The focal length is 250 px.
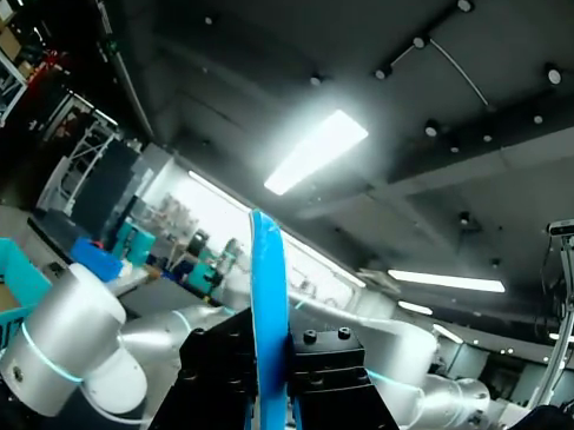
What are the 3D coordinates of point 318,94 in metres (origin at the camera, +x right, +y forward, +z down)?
(0.348, 2.396, -1.262)

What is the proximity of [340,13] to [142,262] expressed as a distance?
2728mm

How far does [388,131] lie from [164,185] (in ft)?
14.07

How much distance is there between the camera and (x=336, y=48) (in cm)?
178.7

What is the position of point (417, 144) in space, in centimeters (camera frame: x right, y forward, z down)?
(134.0, 222.3, -72.1)

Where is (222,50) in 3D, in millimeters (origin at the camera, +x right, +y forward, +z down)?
(-727, 2394, -1951)

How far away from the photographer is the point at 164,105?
4070 mm

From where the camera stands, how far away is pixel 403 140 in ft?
7.55

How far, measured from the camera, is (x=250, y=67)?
97.80 inches

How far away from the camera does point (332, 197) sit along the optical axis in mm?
3622

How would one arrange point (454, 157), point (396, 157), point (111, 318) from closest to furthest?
point (111, 318)
point (454, 157)
point (396, 157)

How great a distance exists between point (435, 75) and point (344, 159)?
1.69 metres

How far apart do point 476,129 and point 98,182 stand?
10.337ft

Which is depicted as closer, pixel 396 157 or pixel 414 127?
pixel 414 127

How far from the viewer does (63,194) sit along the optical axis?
3.13 meters

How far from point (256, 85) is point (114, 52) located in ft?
8.17

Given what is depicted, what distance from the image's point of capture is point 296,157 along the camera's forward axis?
267.8cm

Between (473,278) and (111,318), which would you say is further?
(473,278)

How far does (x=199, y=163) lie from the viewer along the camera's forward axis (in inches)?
189.93

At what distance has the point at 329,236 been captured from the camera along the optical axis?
16.702 feet

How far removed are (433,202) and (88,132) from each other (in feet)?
19.43

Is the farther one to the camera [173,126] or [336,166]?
[173,126]

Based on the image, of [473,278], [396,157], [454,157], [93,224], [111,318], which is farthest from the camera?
[473,278]
